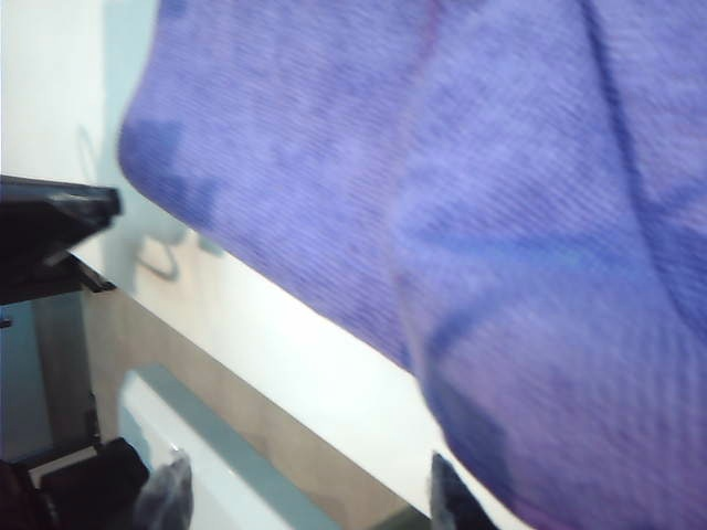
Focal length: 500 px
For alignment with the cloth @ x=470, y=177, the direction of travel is right.
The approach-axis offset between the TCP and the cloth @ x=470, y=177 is 1.9 in.
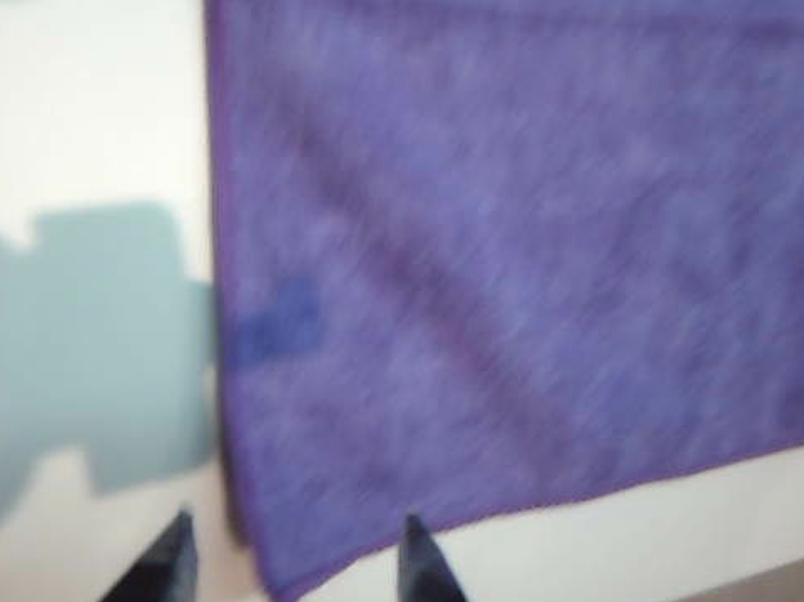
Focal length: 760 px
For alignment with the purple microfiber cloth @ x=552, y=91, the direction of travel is right.
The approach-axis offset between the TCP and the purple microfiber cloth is 5.2 in.
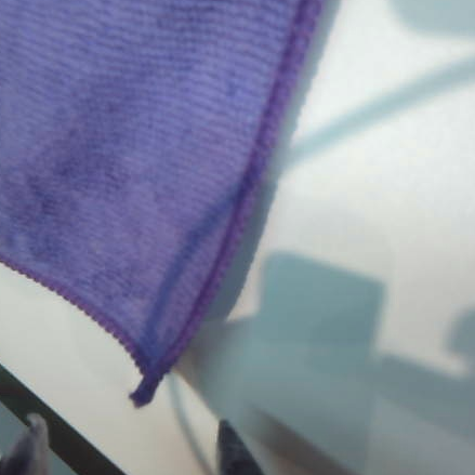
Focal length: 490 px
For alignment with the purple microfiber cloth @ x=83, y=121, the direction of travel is left.
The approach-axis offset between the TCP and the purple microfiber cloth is 2.0 in.
